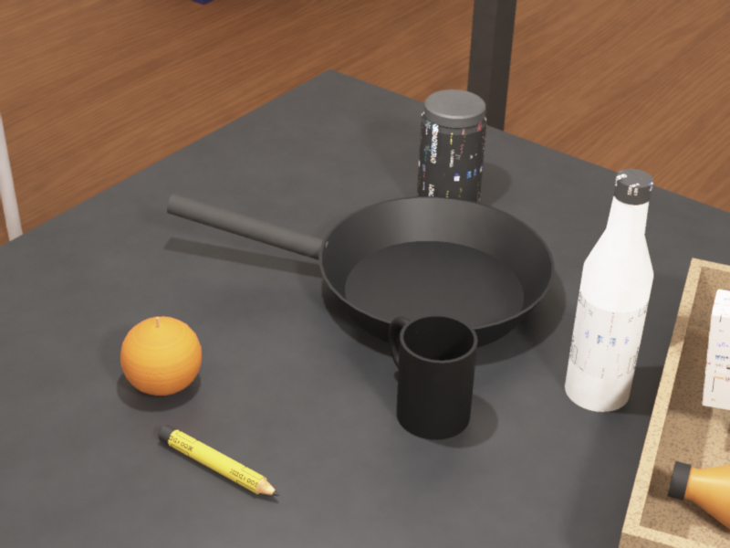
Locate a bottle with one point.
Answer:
(612,301)

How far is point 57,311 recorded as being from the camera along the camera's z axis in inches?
46.41

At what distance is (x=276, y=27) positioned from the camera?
10.946 feet

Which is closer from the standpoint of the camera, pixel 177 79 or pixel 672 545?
pixel 672 545

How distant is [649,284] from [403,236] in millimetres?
350

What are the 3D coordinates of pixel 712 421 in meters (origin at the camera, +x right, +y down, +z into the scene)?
(0.315, 0.134, 1.061)

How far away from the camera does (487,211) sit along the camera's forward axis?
127.2 cm

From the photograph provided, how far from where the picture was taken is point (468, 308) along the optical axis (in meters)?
1.191

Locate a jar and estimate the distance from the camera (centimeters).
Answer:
(452,145), 126.2 centimeters

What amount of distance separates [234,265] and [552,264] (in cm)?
33.7

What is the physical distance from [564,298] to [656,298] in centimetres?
9.7

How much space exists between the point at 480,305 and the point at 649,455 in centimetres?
31.4

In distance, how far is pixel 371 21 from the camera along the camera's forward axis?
3.386 meters

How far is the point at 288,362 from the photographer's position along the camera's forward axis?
1122 mm

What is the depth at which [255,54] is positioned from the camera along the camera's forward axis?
3190 millimetres

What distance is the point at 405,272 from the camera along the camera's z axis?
1240 mm

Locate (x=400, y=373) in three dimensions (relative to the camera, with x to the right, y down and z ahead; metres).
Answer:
(0.031, 0.087, 1.026)

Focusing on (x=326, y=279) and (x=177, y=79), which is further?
(x=177, y=79)

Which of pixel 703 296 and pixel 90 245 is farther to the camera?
pixel 90 245
